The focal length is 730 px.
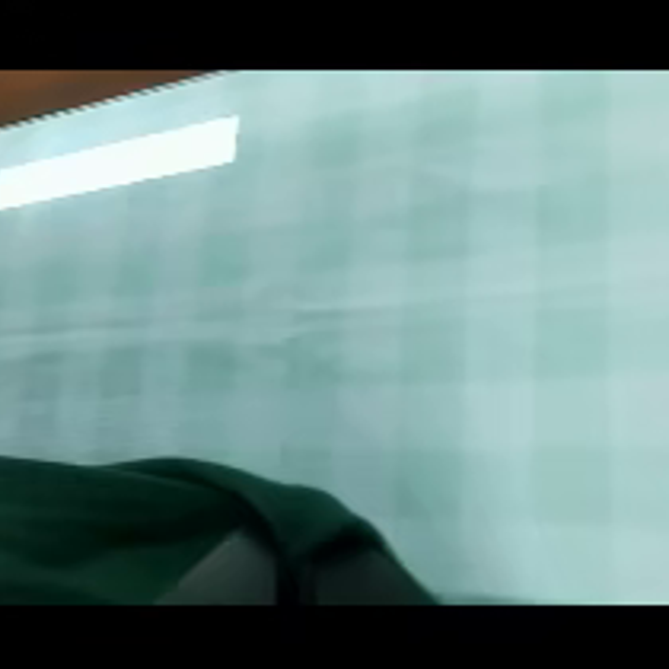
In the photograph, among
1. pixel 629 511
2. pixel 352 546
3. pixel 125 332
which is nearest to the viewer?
pixel 352 546

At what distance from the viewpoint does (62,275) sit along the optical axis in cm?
59.2

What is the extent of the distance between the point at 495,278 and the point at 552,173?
0.237ft

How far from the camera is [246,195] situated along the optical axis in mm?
545

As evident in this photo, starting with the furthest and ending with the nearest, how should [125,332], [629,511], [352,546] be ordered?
[125,332] → [629,511] → [352,546]

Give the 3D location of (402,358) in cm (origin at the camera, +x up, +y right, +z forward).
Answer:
(-1.5, 4.2, 45.9)

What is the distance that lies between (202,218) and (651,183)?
304mm

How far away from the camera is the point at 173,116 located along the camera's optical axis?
0.60 meters

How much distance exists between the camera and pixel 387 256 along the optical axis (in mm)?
485

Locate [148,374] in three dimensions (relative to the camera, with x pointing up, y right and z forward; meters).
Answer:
(-0.029, -0.137, 0.529)

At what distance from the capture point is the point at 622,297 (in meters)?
0.42

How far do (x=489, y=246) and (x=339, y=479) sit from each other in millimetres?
170

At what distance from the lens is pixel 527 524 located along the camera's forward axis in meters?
0.40

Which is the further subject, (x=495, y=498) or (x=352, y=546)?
(x=495, y=498)

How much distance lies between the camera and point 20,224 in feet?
2.06

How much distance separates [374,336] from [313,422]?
0.07 meters

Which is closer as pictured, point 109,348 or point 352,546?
point 352,546

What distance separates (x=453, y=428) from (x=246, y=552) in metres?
0.29

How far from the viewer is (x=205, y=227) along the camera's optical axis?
21.66 inches

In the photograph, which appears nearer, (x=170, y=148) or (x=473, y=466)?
(x=473, y=466)

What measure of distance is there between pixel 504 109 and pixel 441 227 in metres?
0.09

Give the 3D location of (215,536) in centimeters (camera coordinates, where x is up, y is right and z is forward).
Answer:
(-12.3, -7.2, 43.4)

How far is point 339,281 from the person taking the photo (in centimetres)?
49.2
